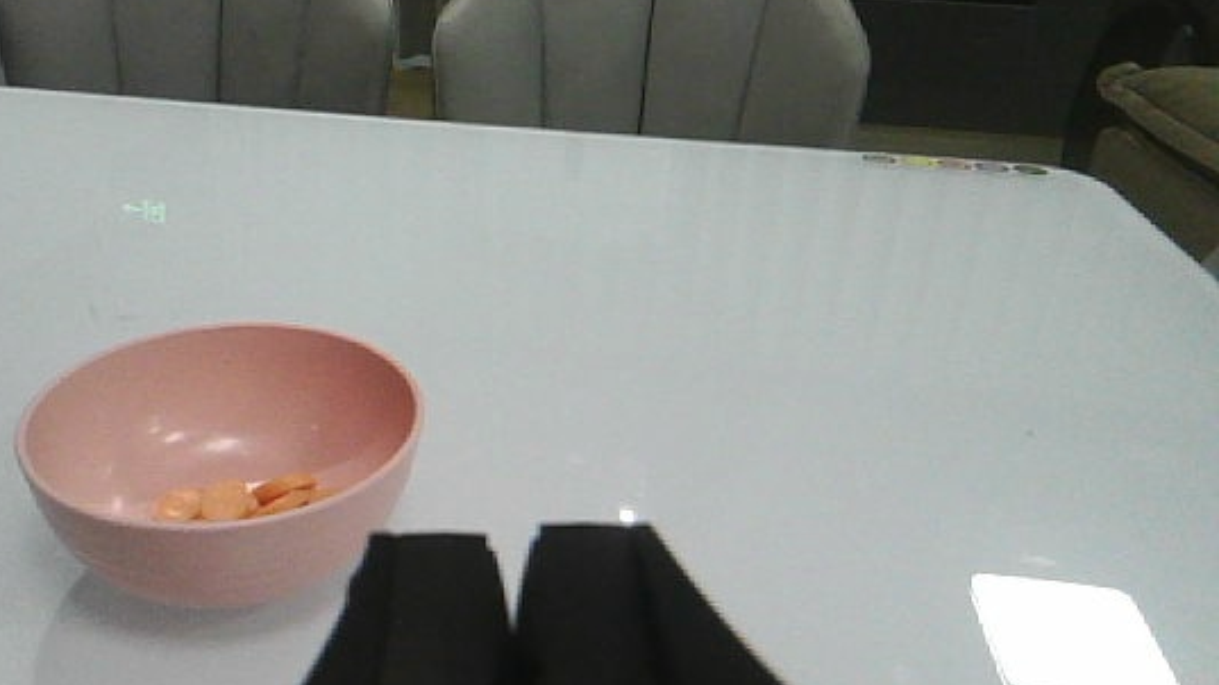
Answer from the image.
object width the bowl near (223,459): 12.1 centimetres
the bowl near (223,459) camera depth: 43.0 centimetres
